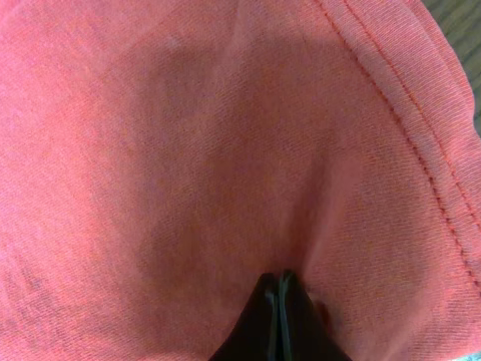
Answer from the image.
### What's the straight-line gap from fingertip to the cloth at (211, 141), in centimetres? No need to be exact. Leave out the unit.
5

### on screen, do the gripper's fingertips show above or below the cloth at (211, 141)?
below

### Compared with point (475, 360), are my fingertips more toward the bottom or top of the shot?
top

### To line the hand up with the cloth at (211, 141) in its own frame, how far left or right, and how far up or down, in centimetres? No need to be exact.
left 2 / up 4

